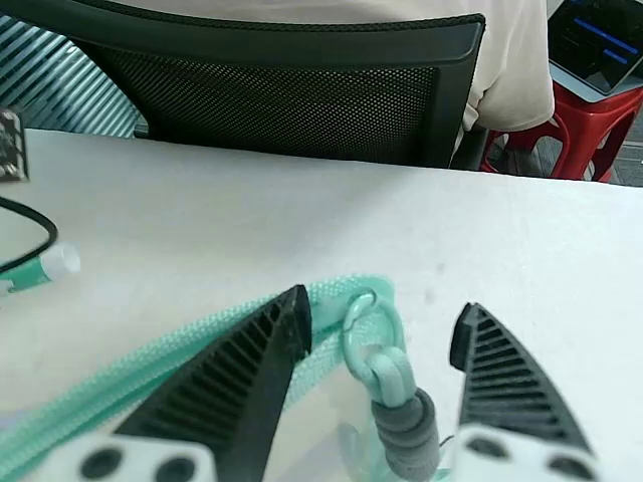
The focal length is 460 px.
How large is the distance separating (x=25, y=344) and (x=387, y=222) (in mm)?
244

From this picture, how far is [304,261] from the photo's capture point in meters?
0.304

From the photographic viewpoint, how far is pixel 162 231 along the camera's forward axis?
31.5 cm

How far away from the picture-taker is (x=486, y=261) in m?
0.299

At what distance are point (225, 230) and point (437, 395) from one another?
0.171 meters

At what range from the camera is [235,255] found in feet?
1.005

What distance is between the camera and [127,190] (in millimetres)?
330

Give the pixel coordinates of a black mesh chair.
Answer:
[271, 99]

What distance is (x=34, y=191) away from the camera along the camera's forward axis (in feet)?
1.092

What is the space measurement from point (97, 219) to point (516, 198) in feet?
0.958

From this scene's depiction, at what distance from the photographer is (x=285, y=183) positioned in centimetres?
32.9

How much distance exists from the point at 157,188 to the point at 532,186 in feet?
0.875

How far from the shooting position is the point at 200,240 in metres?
0.312

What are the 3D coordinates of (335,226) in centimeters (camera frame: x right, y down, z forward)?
(1.3, -0.5, 31.3)

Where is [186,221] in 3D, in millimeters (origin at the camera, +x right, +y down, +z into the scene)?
(-90, -9, 318)
